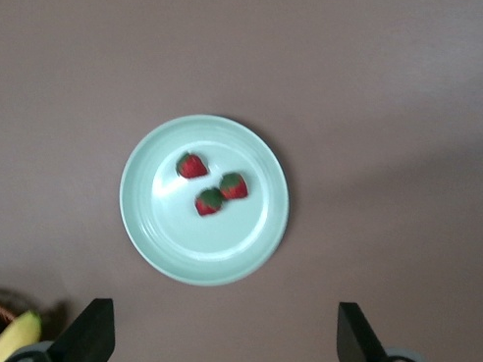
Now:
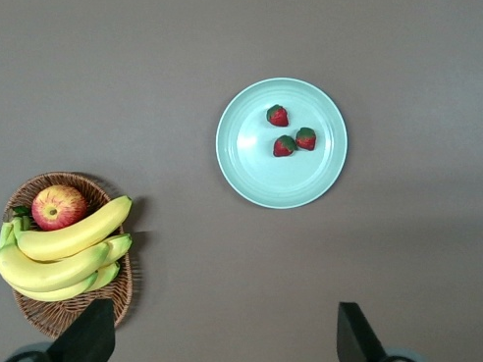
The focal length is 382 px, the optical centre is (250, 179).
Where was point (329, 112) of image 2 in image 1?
[254, 145]
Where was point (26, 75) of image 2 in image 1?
out of view
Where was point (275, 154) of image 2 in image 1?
[201, 214]
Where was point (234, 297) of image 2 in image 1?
out of view
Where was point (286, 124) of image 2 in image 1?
[204, 172]
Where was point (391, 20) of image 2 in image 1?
[304, 5]
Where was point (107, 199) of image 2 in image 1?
[11, 319]
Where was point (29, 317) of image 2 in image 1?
out of view
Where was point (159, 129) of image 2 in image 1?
[57, 214]
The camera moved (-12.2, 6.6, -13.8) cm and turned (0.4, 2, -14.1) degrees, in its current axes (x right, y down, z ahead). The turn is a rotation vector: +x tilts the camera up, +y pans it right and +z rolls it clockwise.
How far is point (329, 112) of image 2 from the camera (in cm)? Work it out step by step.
In image 1: (254, 145)
Lens distortion: small
With the camera's turn undone = (254, 145) rotated by (-0.4, -2, 14.1) degrees = (249, 148)
Disparity in x = 249 - 329 = -80 px
Pixels from centre = 249 - 250 = -1 px
Depth = (focal length · move right - pixels from centre · move ahead) / disparity = (382 · (-12.2) - (-1) · (-13.8)) / (-80) = (-4660.4 - 13.8) / (-80) = -4674.2 / (-80) = 58.4 cm
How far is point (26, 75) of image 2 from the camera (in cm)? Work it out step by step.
In image 1: out of view, so can't triangulate
Estimated depth ≈ 62.7 cm
